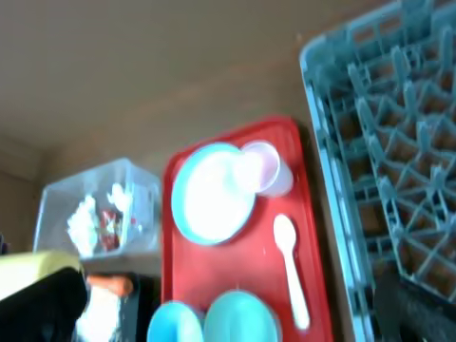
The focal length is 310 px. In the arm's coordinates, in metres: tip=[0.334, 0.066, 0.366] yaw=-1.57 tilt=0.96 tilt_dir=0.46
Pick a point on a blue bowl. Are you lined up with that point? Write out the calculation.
Blue bowl: at (241, 321)
Where the gripper would land, going straight down: (383, 296)
Error right in the picture ≈ -0.202 m
Error up in the picture ≈ -0.036 m
Picture right, in the arm's axes = (cos(yaw), sin(yaw)) = (cos(-1.57), sin(-1.57)) = (0.001, -1.000)
Picture up, in the arm's axes = (-sin(yaw), cos(yaw)) = (1.000, 0.001)
Move = error right * picture right + error up * picture up = -0.202 * (0.001, -1.000) + (-0.036) * (1.000, 0.001) = (-0.036, 0.202) m
Target = tip + move = (0.334, 0.066) + (-0.036, 0.202) = (0.298, 0.268) m
Distance to move = sqrt((-0.036)^2 + 0.202^2) = 0.205 m
Lined up (within 0.02 m)? 0.205 >= 0.02, so no
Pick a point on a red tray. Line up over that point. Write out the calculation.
Red tray: at (241, 264)
Where the gripper would land, going straight down: (383, 296)
Error right in the picture ≈ -0.204 m
Error up in the picture ≈ 0.048 m
Picture right, in the arm's axes = (cos(yaw), sin(yaw)) = (cos(-1.57), sin(-1.57)) = (0.001, -1.000)
Picture up, in the arm's axes = (-sin(yaw), cos(yaw)) = (1.000, 0.001)
Move = error right * picture right + error up * picture up = -0.204 * (0.001, -1.000) + 0.048 * (1.000, 0.001) = (0.048, 0.204) m
Target = tip + move = (0.334, 0.066) + (0.048, 0.204) = (0.382, 0.270) m
Distance to move = sqrt(0.048^2 + 0.204^2) = 0.210 m
Lined up before the move (within 0.02 m)? 0.210 >= 0.02, so no
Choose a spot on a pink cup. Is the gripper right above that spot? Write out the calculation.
Pink cup: at (262, 171)
Where the gripper would land, going straight down: (383, 296)
Error right in the picture ≈ -0.121 m
Error up in the picture ≈ 0.165 m
Picture right, in the arm's axes = (cos(yaw), sin(yaw)) = (cos(-1.57), sin(-1.57)) = (0.001, -1.000)
Picture up, in the arm's axes = (-sin(yaw), cos(yaw)) = (1.000, 0.001)
Move = error right * picture right + error up * picture up = -0.121 * (0.001, -1.000) + 0.165 * (1.000, 0.001) = (0.165, 0.121) m
Target = tip + move = (0.334, 0.066) + (0.165, 0.121) = (0.499, 0.187) m
Distance to move = sqrt(0.165^2 + 0.121^2) = 0.205 m
Lined up (within 0.02 m)? 0.205 >= 0.02, so no
